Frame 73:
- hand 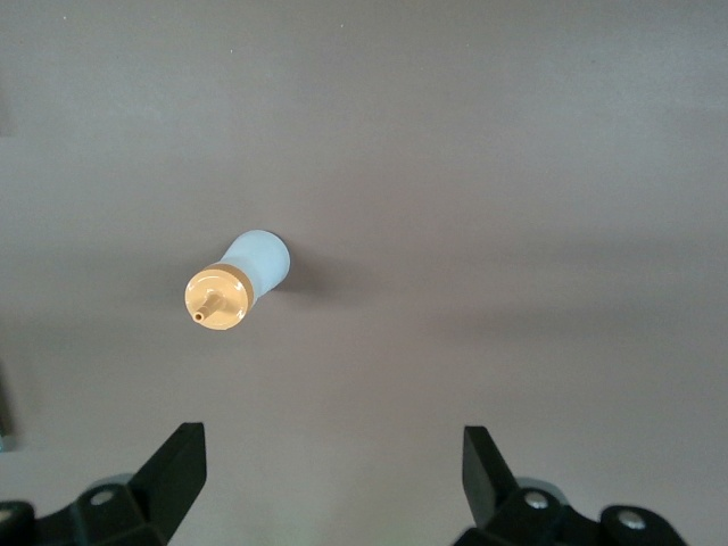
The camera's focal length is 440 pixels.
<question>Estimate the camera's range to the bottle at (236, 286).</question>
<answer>The camera is 36.3 centimetres from the bottle at (236, 286).</answer>
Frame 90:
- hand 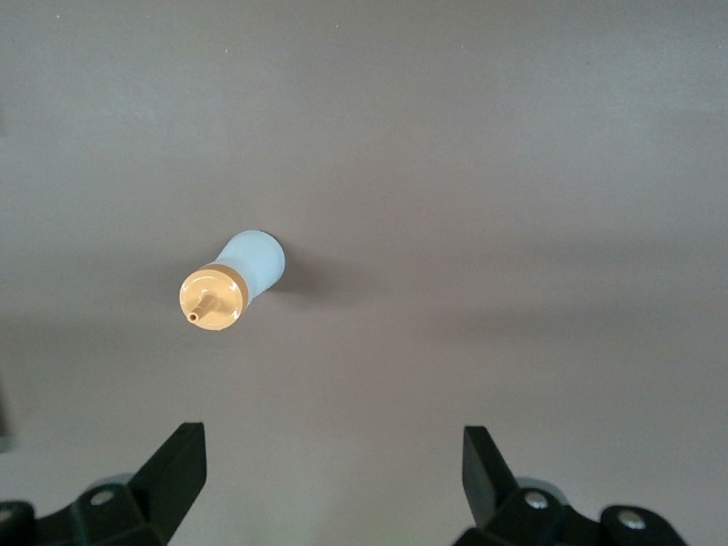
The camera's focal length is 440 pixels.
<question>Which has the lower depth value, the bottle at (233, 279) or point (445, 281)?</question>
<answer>The bottle at (233, 279), it seems.</answer>
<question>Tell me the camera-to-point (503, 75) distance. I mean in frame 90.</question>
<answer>It's about 46.1 centimetres away.</answer>
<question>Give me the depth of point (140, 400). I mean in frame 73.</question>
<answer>It's 57.3 centimetres away.</answer>
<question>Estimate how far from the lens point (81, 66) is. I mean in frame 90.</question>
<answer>About 46.6 centimetres from the camera.</answer>
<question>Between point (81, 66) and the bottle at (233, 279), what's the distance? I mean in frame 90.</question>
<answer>My estimate is 31.5 centimetres.</answer>
